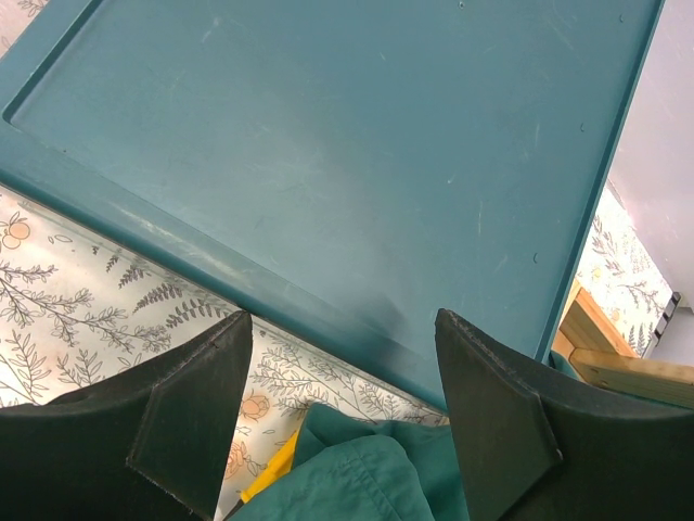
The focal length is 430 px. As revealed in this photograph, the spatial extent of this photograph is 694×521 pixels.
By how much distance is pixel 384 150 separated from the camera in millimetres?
171

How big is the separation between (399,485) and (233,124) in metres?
0.207

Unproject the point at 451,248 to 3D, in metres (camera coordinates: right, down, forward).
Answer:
(0.045, -0.007, 0.184)

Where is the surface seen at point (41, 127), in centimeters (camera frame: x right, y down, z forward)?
(-9.4, -4.2, 12.9)

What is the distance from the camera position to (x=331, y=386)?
329 millimetres

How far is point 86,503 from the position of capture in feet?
0.198

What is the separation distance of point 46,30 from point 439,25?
14.9cm

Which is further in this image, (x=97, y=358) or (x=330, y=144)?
(x=97, y=358)

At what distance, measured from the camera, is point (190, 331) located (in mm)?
285

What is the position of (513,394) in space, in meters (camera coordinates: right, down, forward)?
(0.032, 0.025, 0.081)

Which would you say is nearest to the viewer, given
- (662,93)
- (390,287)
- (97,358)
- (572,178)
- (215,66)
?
(215,66)

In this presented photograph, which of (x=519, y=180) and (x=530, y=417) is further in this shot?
(x=519, y=180)

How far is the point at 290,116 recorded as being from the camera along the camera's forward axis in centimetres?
15.5

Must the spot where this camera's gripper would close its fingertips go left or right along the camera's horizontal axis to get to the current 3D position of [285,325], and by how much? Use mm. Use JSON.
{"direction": "left", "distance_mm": 20}

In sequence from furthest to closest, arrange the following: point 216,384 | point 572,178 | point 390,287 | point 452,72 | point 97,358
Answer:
point 97,358 > point 572,178 > point 452,72 > point 390,287 > point 216,384

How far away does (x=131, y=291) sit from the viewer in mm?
271

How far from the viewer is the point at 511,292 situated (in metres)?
0.198

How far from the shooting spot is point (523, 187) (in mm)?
206

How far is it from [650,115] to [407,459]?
16.42 inches

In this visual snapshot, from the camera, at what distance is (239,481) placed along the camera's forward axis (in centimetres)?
29.5

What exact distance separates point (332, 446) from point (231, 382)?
0.598 feet

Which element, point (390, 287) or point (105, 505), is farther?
point (390, 287)

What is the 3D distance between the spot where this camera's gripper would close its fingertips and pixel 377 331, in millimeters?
21

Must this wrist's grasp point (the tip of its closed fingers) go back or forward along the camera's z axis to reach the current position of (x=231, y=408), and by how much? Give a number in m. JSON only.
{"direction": "back", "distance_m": 0.027}

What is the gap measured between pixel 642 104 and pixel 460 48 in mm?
345

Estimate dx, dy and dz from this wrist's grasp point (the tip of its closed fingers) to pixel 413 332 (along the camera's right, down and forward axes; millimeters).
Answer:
(28, 8, 22)

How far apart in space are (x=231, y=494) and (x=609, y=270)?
1.485ft
